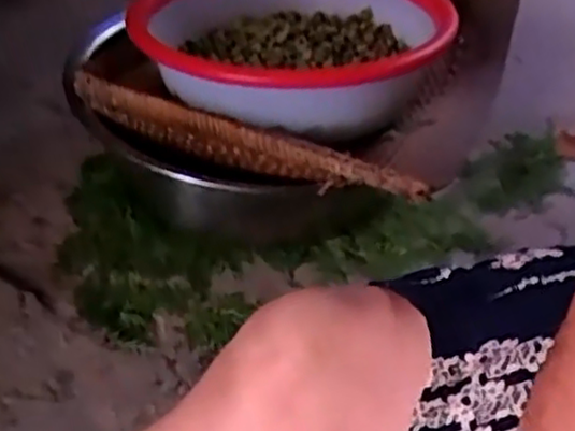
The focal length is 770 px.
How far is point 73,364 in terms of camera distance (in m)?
0.765

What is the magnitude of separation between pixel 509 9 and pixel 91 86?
0.538 meters

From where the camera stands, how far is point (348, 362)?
13.21 inches

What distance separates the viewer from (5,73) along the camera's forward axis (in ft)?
3.769

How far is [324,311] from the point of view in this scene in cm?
35.0

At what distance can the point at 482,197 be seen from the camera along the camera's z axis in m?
1.015

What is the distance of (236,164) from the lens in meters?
0.778

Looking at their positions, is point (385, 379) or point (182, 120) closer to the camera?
point (385, 379)

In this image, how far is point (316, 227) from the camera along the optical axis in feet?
2.878

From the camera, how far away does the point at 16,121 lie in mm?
1113

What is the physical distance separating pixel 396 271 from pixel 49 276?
0.395 meters

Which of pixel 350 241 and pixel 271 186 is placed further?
pixel 350 241

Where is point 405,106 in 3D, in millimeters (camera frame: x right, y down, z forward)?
(138, -127, 903)

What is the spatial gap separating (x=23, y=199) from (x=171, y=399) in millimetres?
351

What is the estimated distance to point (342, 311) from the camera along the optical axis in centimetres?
35.1

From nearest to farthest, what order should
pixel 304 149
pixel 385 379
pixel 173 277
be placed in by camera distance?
pixel 385 379 → pixel 304 149 → pixel 173 277

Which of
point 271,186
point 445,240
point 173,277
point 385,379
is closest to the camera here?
point 385,379

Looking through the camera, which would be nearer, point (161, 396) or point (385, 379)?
point (385, 379)

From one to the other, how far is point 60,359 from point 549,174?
2.262ft

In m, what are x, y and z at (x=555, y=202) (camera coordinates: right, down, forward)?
(0.346, -0.017, 1.020)

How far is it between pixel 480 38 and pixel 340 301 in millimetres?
709

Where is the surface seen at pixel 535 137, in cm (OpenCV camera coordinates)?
(36.3, -11.5, 114.7)

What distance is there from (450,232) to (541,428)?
0.671 meters
